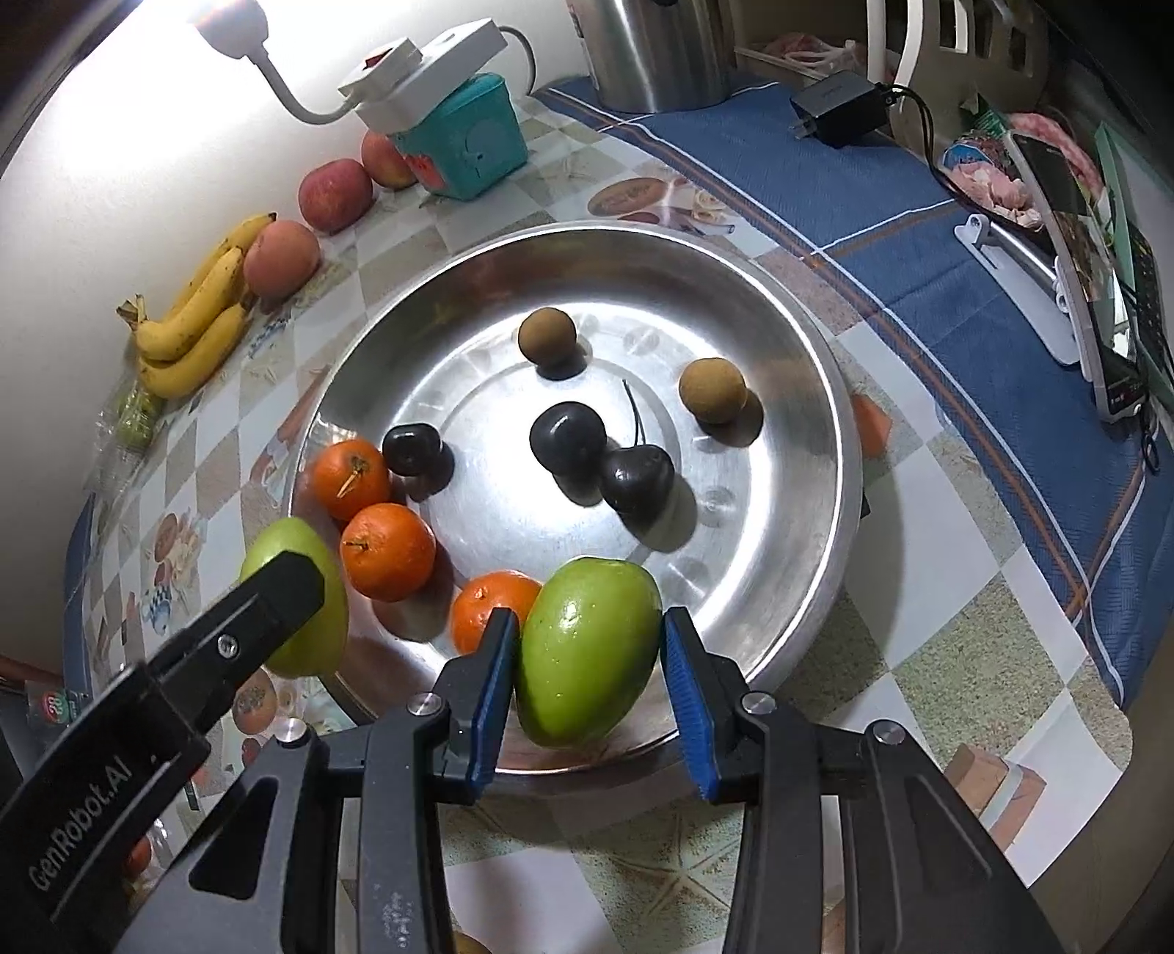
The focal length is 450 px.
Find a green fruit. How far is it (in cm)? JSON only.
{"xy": [593, 624], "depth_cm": 10.4}
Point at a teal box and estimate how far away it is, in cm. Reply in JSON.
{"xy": [467, 144], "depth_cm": 23.1}
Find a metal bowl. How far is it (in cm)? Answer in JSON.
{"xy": [752, 538], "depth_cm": 15.2}
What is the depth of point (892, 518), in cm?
14.2
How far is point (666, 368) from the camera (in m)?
0.185
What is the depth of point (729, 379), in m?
0.154
